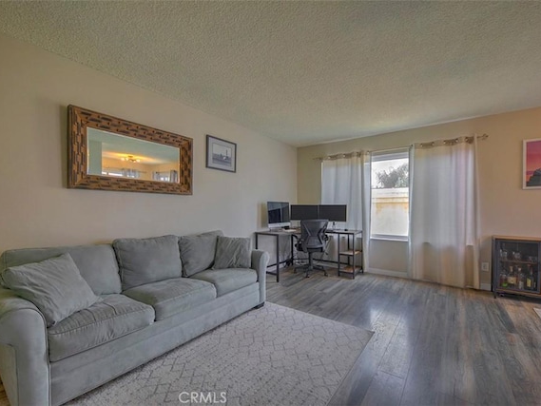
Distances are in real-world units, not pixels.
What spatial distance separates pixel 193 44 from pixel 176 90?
37.7 inches

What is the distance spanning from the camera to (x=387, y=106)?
10.3 feet

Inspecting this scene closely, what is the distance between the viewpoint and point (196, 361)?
1915 mm

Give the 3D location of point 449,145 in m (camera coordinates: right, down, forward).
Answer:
(2.77, -0.90, 3.66)

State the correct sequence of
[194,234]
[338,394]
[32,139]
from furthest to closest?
1. [194,234]
2. [32,139]
3. [338,394]

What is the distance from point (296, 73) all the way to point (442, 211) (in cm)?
309

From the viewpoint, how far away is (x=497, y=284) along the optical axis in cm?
313

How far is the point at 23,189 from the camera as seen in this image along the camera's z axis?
2026 millimetres

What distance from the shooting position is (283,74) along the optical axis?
7.96 ft

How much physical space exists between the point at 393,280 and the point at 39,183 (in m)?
4.63

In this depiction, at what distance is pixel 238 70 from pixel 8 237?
7.77 feet

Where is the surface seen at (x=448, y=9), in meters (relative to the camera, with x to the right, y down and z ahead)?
(1.19, -1.29, 1.59)

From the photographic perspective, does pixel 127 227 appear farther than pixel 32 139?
Yes

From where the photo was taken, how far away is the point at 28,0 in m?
1.64

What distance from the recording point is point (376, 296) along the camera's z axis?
10.7 feet

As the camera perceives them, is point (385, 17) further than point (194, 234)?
No

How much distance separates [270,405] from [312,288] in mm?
2188

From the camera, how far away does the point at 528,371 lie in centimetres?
171

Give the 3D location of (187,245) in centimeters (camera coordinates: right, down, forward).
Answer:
(-94, 49, 280)

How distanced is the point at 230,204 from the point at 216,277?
154cm

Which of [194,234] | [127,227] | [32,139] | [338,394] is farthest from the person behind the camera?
[194,234]

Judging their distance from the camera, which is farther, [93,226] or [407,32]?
[93,226]

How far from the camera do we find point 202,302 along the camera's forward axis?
223 cm
